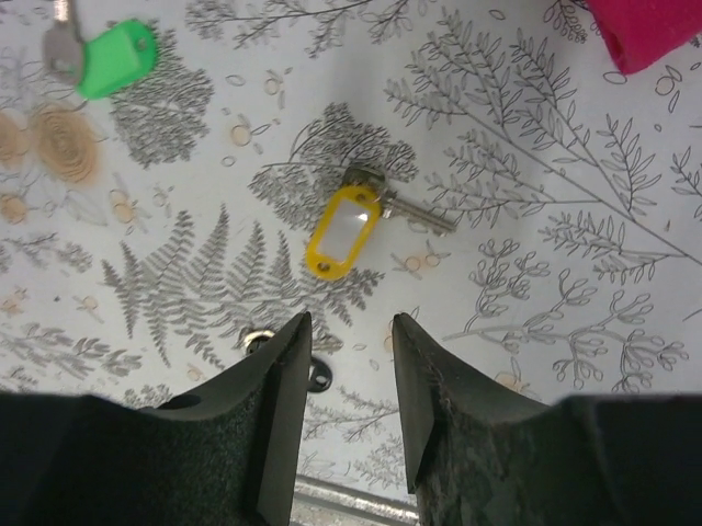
**Question:** camera frame is x right, y down, z forward. where is the yellow key tag, in inches?
**Answer:** (0.0, -0.9, 7.4)

